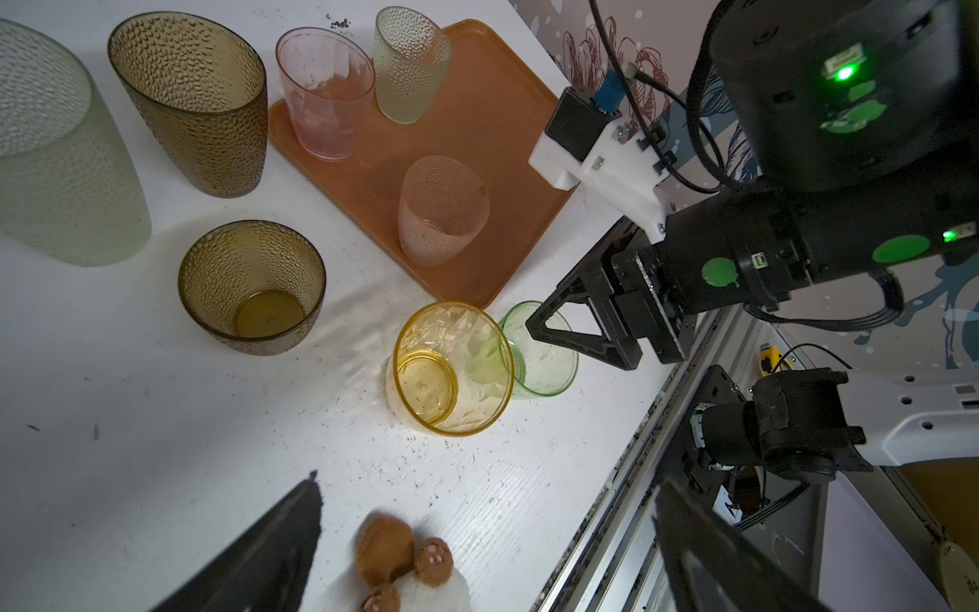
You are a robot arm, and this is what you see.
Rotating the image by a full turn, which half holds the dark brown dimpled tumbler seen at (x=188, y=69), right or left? Left
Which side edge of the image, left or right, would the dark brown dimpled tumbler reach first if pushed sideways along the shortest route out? Left
